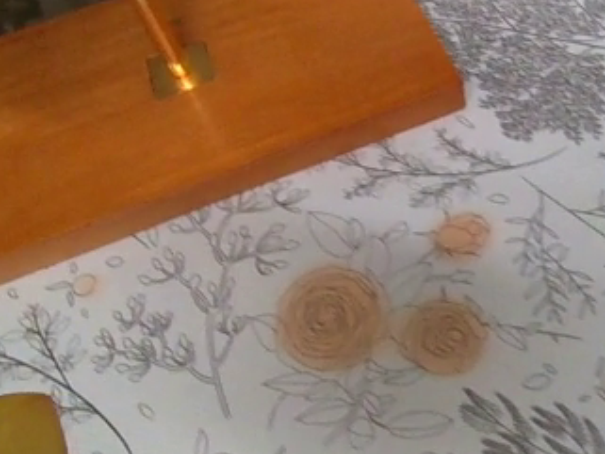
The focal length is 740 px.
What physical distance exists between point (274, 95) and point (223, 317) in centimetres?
9.1

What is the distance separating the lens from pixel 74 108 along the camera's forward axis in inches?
12.65

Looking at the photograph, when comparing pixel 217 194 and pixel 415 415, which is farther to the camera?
pixel 217 194

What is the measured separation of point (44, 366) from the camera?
0.932 ft

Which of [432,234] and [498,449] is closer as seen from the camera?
[498,449]

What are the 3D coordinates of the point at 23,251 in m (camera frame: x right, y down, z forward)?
(-0.103, 0.008, 0.293)

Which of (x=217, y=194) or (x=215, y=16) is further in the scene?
(x=215, y=16)

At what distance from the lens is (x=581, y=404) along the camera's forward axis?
0.230 metres

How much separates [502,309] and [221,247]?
0.109 meters

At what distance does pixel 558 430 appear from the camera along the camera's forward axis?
0.228 m

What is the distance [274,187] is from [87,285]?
0.079 m

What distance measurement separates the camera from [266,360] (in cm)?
26.4

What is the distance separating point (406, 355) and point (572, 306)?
0.195 feet

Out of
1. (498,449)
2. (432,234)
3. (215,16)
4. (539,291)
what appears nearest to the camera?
(498,449)

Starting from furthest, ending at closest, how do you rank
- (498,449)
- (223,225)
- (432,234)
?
(223,225)
(432,234)
(498,449)

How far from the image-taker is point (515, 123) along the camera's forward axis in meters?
0.288

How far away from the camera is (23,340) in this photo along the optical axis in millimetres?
291

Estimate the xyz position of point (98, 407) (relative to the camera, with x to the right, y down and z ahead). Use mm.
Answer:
(-68, 61, 271)

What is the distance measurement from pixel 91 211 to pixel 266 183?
67 mm

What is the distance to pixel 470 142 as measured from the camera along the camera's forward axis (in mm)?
289

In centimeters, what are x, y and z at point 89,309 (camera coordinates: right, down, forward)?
(-7.8, 3.0, 29.1)

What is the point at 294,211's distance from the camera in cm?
29.2

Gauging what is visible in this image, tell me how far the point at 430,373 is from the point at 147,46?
0.189 m
